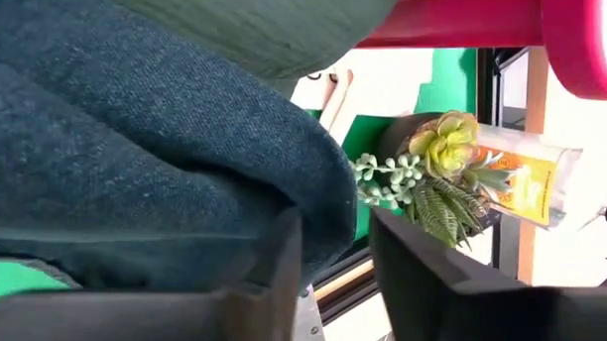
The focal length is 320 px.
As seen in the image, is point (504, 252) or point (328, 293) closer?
point (328, 293)

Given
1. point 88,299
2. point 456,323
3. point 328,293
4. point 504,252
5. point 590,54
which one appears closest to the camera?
point 88,299

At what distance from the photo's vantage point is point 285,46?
157mm

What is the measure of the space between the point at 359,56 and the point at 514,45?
153 millimetres

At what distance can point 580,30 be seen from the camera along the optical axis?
3.96 inches

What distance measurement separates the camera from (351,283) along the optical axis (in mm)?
366

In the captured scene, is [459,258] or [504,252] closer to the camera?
[459,258]

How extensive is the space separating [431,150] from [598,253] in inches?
26.07

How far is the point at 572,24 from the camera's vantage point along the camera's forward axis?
102 millimetres

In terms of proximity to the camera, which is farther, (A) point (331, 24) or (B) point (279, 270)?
(A) point (331, 24)

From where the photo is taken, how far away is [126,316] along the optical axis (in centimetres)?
3.5

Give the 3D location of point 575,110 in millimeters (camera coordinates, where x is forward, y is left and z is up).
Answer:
(450, -386, 85)

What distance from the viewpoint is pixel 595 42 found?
10.0 centimetres

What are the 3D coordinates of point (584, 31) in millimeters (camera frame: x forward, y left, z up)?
(100, -88, 44)

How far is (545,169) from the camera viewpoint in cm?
28.3

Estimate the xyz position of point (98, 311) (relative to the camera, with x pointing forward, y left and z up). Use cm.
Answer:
(3.5, 2.2, -1.5)

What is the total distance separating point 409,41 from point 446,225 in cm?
14.9

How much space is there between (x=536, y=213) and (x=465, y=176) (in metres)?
0.072

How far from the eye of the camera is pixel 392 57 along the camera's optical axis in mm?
303

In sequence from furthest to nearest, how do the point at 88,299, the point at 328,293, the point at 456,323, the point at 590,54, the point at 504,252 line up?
the point at 504,252 > the point at 328,293 > the point at 590,54 > the point at 456,323 > the point at 88,299

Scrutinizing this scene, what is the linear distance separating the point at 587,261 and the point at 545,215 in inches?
20.97

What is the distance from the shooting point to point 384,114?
0.327m

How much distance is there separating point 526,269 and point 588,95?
22.69 inches
